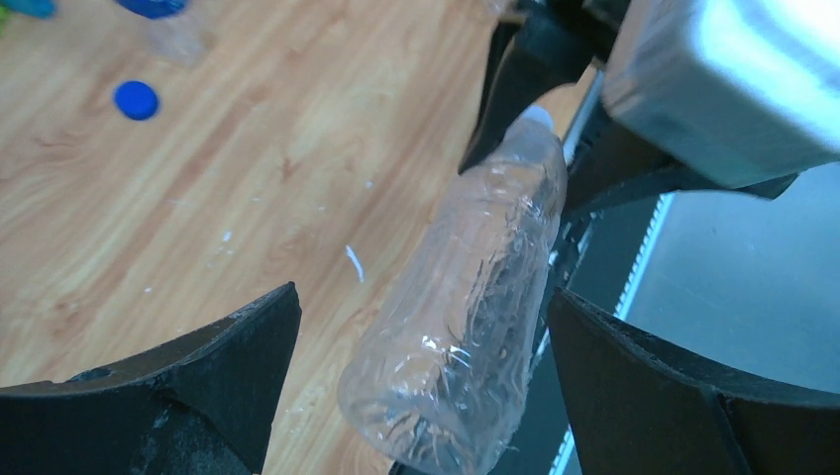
(1) Reading the picture like a line of English text, which of the dark blue round screw cap seen at column 135, row 98 or the bottle seen at column 450, row 322 would you reach last?
Solution: the bottle
(2) If the dark blue round screw cap seen at column 135, row 98 drifted to the left in the image and the bottle seen at column 450, row 322 didn't move, would the two get closer horizontally?
Solution: no
(3) With a gradient filter shading the upper part of the frame, which of the bottle seen at column 450, row 322 or the dark blue round screw cap seen at column 135, row 98 receives heavier shading?
Solution: the dark blue round screw cap
